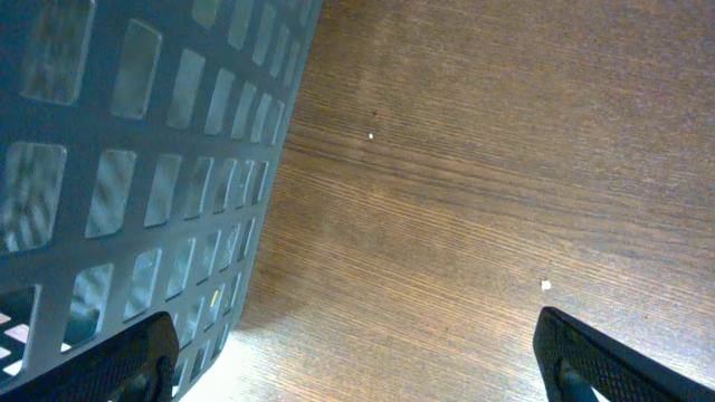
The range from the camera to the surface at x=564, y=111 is 232 mm.
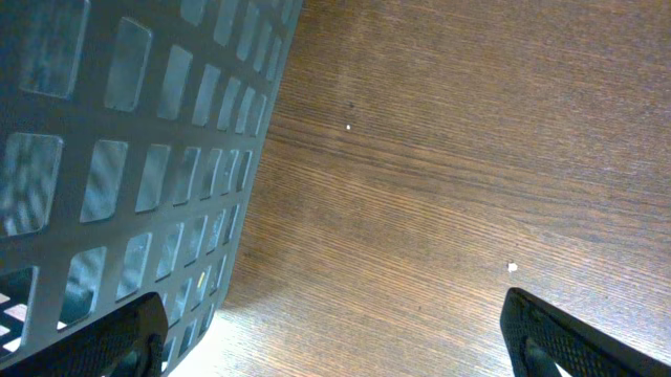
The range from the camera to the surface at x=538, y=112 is 231 mm.
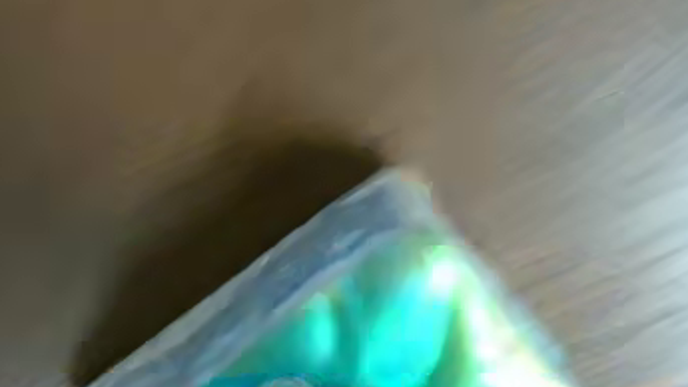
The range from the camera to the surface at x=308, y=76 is 98 mm.
